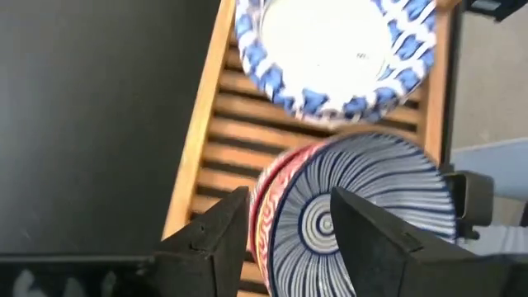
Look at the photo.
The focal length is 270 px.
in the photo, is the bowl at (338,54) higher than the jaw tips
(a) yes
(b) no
(a) yes
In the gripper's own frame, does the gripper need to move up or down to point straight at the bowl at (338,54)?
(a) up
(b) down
(a) up
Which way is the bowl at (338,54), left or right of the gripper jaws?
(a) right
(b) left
(a) right
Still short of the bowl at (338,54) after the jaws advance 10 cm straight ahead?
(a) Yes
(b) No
(a) Yes
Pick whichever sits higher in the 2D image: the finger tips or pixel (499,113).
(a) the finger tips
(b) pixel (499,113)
(b) pixel (499,113)
